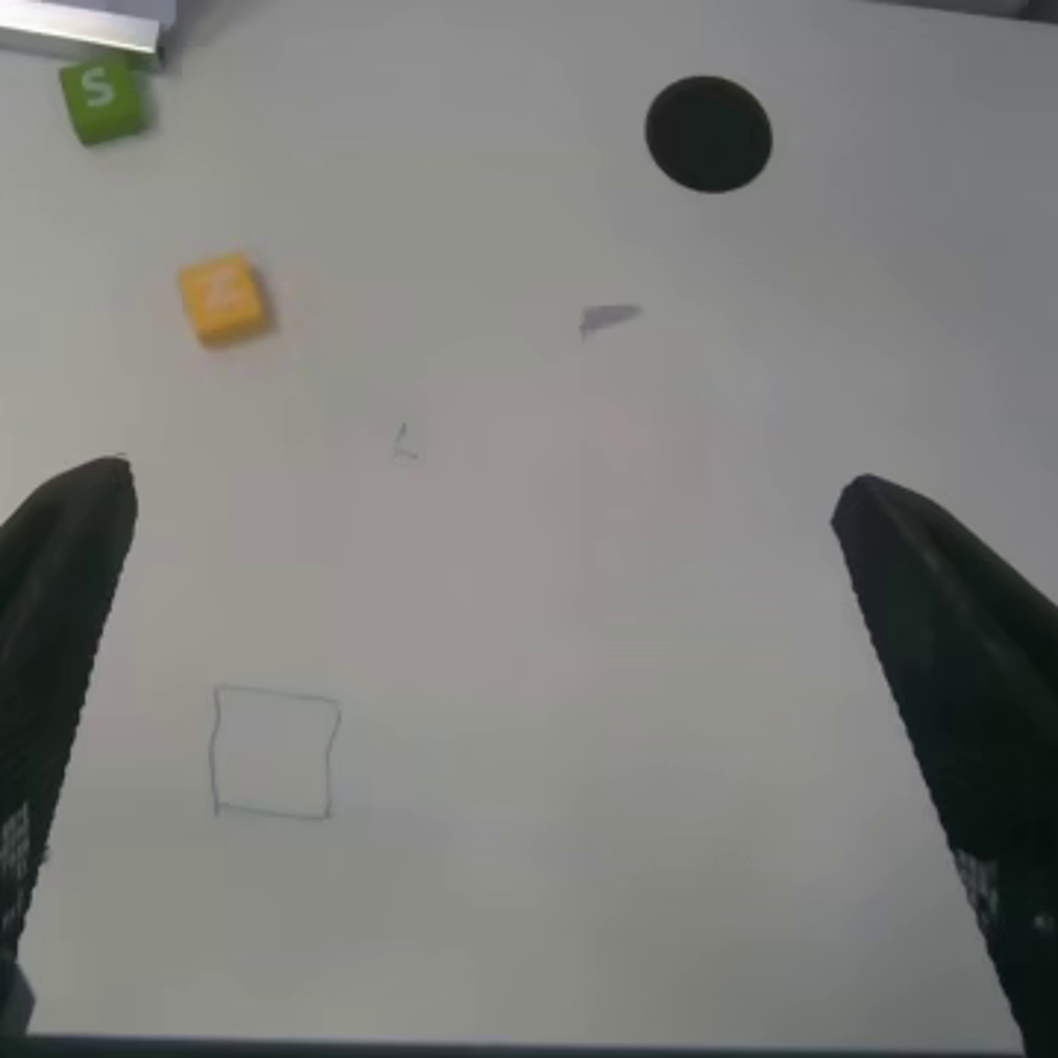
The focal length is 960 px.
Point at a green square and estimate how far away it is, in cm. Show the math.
Position in the image: (101, 86)
Opposite edges: (94, 63), (114, 136)
Size in the image = √((114 - 94)² + (136 - 63)²) = 76 px
Physical size ≈ 3.1 cm
Distance from the camera = focal length × physical size / size in the image = 960 × 3.1 / 76 = 39.2 cm
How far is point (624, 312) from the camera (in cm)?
42.0
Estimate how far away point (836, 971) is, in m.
0.377
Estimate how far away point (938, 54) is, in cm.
44.9
